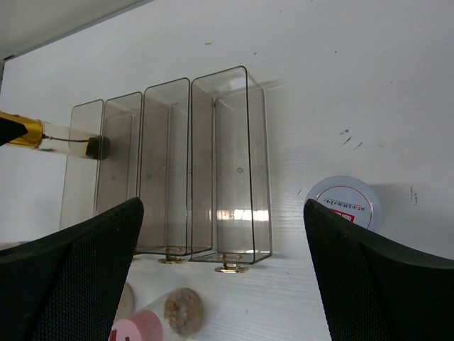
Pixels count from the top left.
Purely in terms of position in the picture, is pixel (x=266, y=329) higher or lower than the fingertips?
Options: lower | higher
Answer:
lower
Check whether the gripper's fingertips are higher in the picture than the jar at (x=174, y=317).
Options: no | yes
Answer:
yes
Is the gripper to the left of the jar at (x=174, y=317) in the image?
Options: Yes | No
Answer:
No
